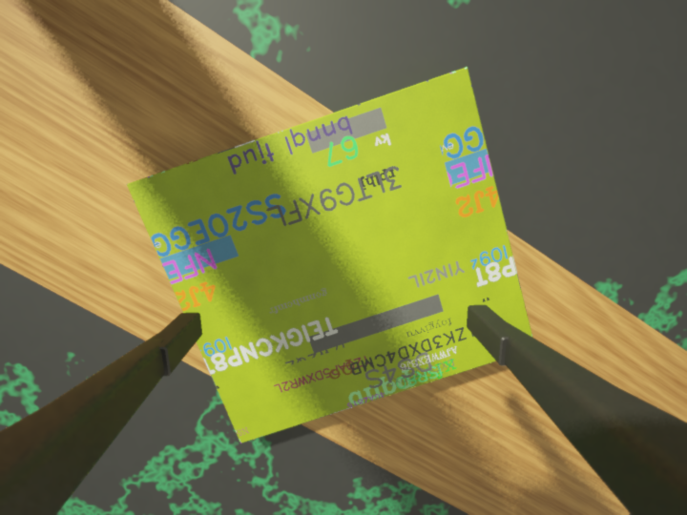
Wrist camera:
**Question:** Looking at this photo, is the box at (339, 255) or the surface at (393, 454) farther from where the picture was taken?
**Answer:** surface at (393, 454)

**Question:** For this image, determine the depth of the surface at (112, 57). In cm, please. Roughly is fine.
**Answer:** 23

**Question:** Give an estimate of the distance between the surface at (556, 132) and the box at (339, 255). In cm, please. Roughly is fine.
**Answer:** 17

